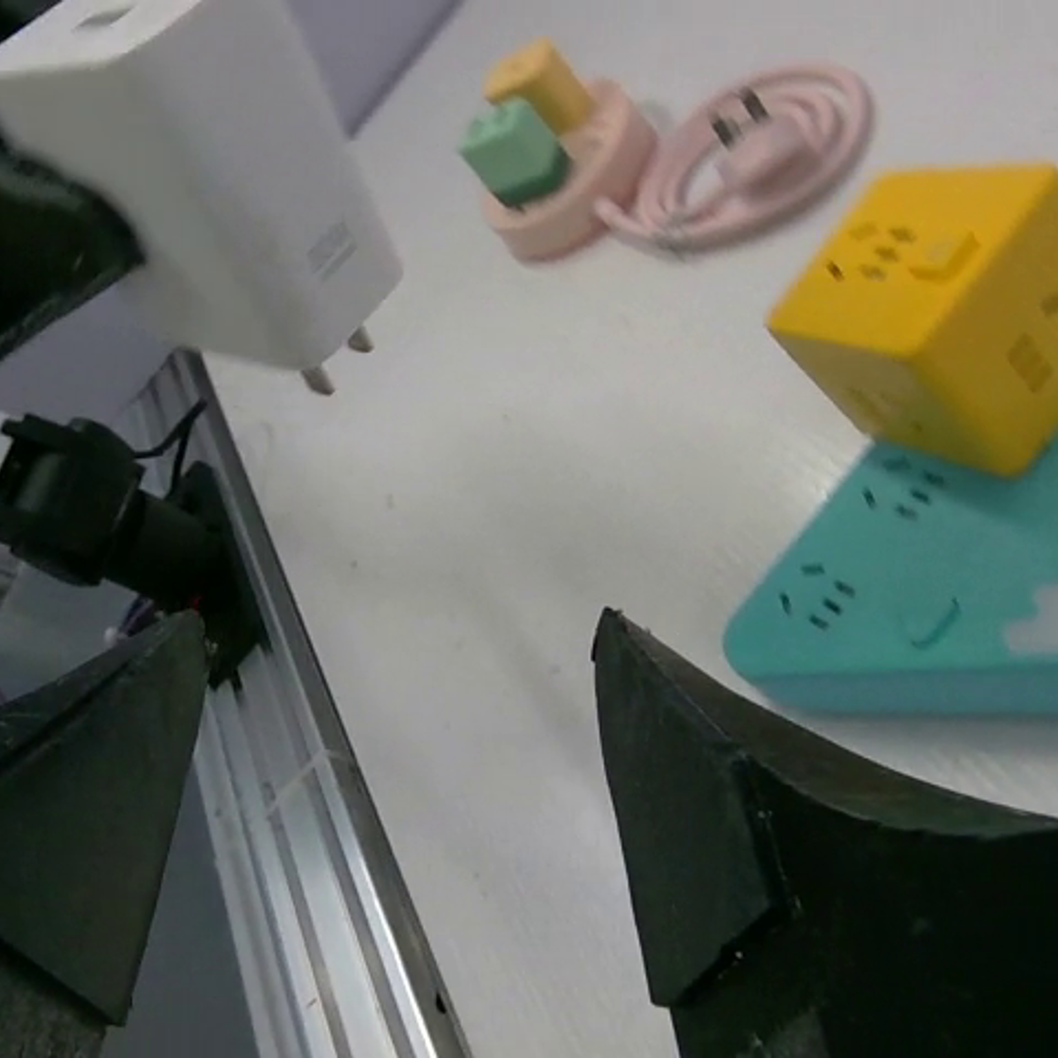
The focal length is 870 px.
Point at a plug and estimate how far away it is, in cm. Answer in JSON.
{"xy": [510, 150], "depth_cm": 44.4}
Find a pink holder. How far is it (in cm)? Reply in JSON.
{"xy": [576, 223], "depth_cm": 46.1}
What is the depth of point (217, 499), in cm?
61.7
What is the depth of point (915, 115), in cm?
36.0
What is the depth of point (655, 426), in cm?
38.5
